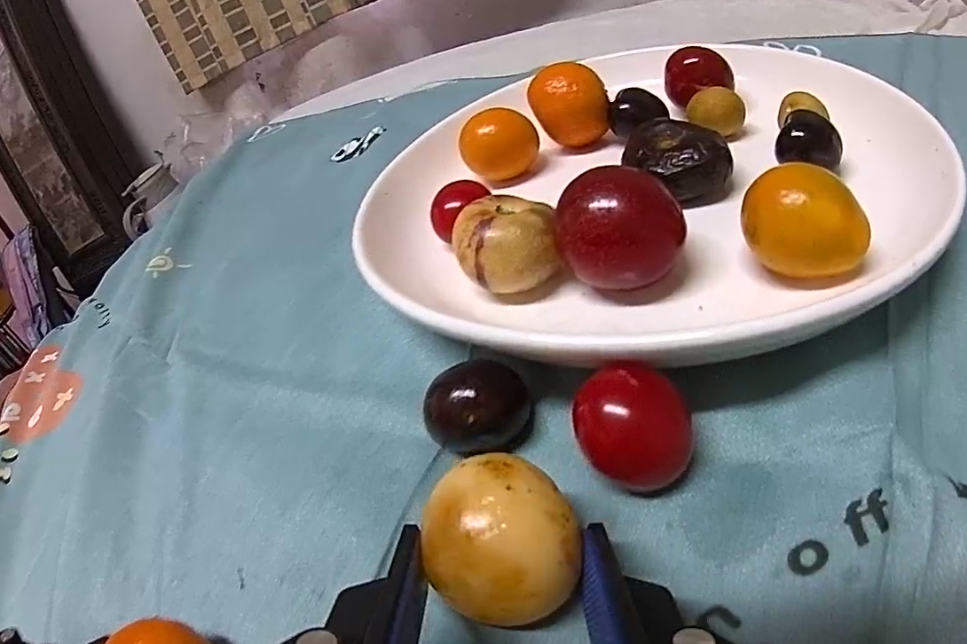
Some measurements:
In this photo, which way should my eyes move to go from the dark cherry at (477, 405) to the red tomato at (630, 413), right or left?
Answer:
Right
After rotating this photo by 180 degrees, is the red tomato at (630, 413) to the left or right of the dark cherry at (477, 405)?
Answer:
Left
